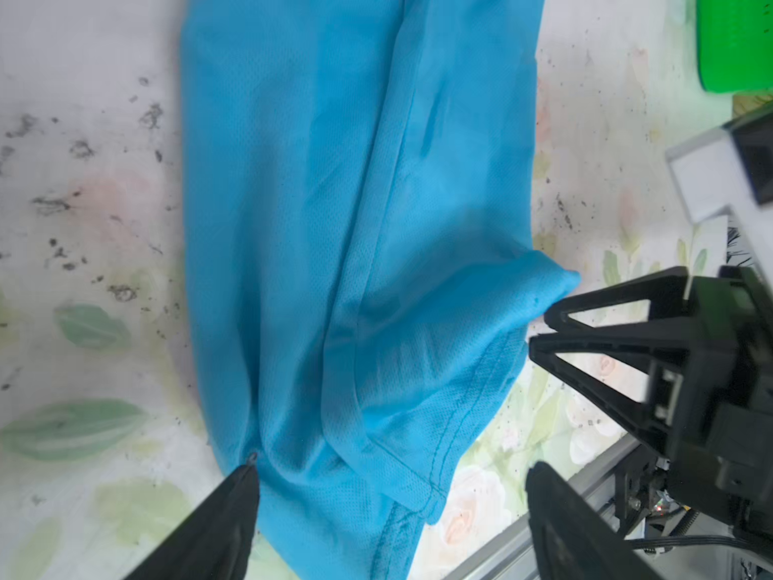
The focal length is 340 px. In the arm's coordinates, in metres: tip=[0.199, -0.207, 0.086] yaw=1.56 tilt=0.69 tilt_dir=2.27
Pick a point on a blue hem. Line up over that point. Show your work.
Blue hem: pixel (435, 475)
Where the gripper would land: (327, 427)
Gap right in the image ≈ 0.061 m
Gap up in the image ≈ -0.040 m
Image right, in the arm's axes = (cos(yaw), sin(yaw)) = (cos(1.56), sin(1.56)) = (0.011, 1.000)
Image up, in the arm's axes = (-sin(yaw), cos(yaw)) = (-1.000, 0.011)
Move = gap right * image right + gap up * image up = 0.061 * (0.011, 1.000) + (-0.040) * (-1.000, 0.011) = (0.041, 0.061) m
Target = tip + move = (0.199, -0.207) + (0.041, 0.061) = (0.240, -0.146) m
Length of the move = sqrt(0.041^2 + 0.061^2) = 0.073 m
Lined up before the move (within 0.02 m)? 0.073 >= 0.02, so no
